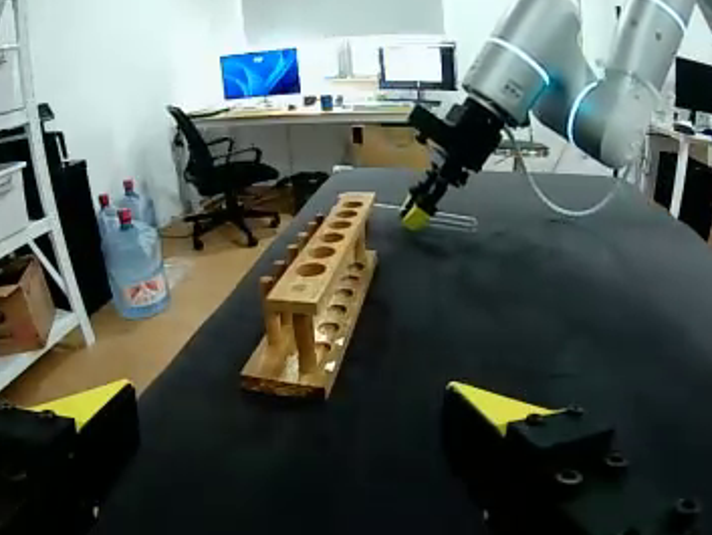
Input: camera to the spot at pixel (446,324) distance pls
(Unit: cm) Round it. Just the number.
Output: 39
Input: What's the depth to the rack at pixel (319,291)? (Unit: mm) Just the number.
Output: 281
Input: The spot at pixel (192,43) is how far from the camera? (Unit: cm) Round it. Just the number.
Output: 263
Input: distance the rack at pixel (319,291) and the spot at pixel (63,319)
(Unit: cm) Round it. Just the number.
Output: 161
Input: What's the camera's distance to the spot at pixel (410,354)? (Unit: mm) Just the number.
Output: 351
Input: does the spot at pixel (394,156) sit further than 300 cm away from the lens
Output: No.
